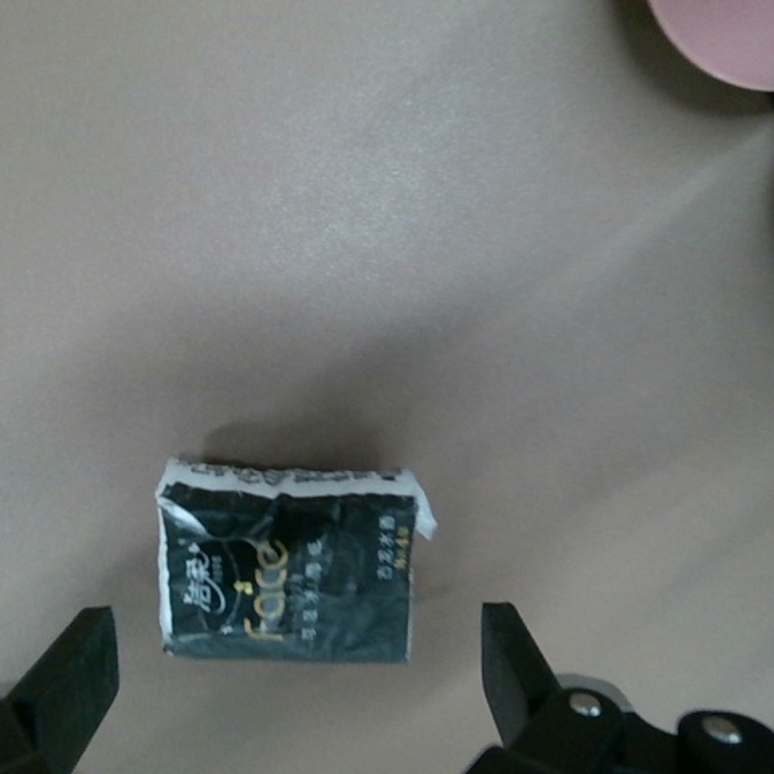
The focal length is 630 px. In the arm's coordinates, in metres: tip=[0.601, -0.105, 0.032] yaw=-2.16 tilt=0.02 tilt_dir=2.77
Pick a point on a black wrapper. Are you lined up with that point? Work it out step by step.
Black wrapper: at (287, 561)
Where the gripper would land: (302, 589)
Offset right in the image ≈ -0.004 m
Offset up in the image ≈ 0.008 m
Image right, in the arm's axes = (cos(yaw), sin(yaw)) = (cos(-2.16), sin(-2.16)) = (-0.556, -0.831)
Image up, in the arm's axes = (-sin(yaw), cos(yaw)) = (0.831, -0.556)
Move = offset right × image right + offset up × image up = -0.004 × (-0.556, -0.831) + 0.008 × (0.831, -0.556) = (0.009, -0.001) m
Target = tip + move = (0.601, -0.105) + (0.009, -0.001) = (0.610, -0.106) m
Length of the move = √(0.009² + (-0.001)²) = 0.009 m
Lined up (within 0.02 m)? 0.009 < 0.02, so yes
